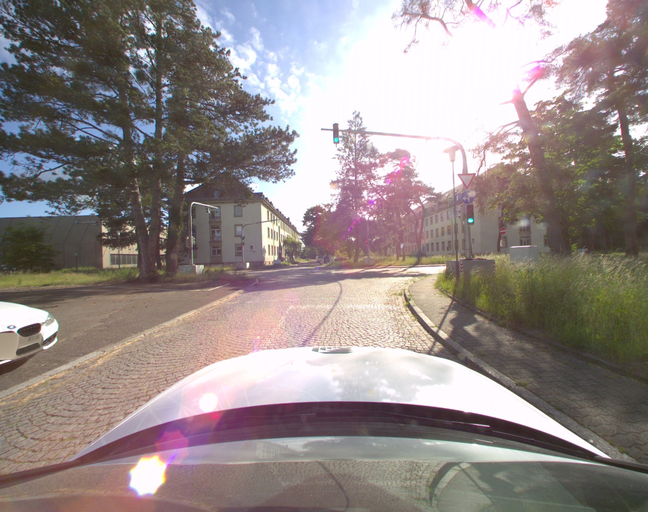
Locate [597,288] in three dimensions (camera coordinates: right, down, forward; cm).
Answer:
(429, 53, 387)

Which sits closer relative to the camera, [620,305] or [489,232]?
[620,305]

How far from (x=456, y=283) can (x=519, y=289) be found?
3.66 m

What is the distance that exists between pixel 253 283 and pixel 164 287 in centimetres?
463

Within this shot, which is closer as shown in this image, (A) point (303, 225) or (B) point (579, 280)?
(B) point (579, 280)

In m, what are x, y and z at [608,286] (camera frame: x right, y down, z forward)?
(4.59, 0.52, 3.98)

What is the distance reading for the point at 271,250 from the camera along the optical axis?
50775mm

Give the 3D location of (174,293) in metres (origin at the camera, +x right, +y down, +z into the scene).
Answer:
(-7.14, 1.76, 11.22)

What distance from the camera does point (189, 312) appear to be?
24.2 ft

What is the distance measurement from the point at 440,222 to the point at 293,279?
53.2m

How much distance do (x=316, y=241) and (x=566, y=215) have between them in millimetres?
39135

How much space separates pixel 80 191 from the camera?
10123 millimetres

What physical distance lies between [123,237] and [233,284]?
33138 mm

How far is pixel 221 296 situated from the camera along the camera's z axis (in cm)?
1028

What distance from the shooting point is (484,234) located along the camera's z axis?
145 feet

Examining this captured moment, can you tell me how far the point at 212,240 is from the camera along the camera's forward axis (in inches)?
1784

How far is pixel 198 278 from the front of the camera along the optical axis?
52.8 feet

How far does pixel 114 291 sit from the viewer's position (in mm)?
11838

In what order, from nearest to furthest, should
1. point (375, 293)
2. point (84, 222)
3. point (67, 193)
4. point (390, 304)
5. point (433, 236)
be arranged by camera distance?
point (390, 304) < point (375, 293) < point (67, 193) < point (84, 222) < point (433, 236)

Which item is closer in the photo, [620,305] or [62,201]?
[620,305]

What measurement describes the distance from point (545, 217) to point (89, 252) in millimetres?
62002

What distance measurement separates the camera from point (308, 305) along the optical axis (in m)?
7.64

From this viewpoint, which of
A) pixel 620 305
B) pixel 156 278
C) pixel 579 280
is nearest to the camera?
pixel 620 305
